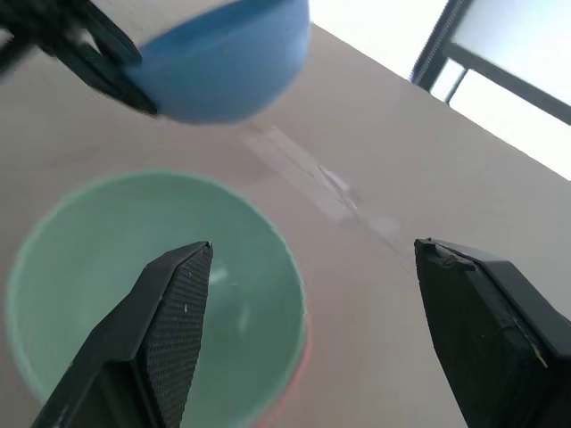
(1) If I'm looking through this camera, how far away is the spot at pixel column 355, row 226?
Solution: 13.4 inches
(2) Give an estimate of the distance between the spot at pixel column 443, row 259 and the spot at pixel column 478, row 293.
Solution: 0.7 inches
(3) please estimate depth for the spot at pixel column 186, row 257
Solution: 3.3 inches
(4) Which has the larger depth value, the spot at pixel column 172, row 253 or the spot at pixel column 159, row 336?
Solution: the spot at pixel column 172, row 253
